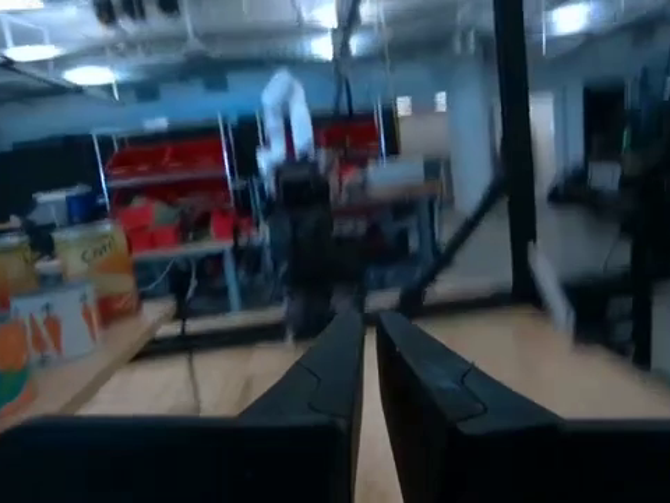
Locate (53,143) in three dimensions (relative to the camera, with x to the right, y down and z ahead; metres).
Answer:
(-2.895, -1.114, 4.631)

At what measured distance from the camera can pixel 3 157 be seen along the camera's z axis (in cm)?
457.4

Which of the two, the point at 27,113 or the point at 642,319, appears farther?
the point at 27,113

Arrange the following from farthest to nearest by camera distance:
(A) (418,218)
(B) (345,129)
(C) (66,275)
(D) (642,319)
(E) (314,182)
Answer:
(B) (345,129), (A) (418,218), (D) (642,319), (E) (314,182), (C) (66,275)

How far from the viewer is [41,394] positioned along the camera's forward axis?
31.2cm

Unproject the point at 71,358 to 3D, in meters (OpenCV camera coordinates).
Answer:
(-0.220, 0.089, 0.375)

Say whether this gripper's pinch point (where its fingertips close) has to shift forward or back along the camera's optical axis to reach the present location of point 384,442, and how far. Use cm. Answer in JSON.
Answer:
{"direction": "forward", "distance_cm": 35.1}

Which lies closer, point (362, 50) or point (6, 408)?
point (6, 408)

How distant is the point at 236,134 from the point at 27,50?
2.132 m

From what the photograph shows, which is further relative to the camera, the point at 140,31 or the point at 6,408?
the point at 140,31

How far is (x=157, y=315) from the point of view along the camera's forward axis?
486mm

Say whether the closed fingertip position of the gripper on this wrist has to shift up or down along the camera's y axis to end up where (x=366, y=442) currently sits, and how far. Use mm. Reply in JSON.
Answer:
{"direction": "down", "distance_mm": 177}

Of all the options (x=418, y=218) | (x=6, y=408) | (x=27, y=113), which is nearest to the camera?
(x=6, y=408)

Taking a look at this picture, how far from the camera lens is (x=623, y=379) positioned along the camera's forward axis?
0.527m

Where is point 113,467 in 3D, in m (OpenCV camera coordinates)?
(-0.017, 0.017, 0.035)

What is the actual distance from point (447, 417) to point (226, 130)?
467.8 cm

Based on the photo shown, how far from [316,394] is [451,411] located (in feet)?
0.062

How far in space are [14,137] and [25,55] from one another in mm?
863

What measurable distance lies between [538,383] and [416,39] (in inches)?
195.64

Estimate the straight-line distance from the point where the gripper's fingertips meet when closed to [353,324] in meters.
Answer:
0.016

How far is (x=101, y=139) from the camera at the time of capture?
4.676 m

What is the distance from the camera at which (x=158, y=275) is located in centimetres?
332.7

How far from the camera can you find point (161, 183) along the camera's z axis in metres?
4.290

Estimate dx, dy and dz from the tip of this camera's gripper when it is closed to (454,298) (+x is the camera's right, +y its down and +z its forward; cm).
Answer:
(21.0, 6.6, 72.4)

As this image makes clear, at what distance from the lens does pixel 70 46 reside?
450.9 centimetres

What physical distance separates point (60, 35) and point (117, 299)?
504.4 centimetres

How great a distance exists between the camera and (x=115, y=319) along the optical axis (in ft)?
1.512
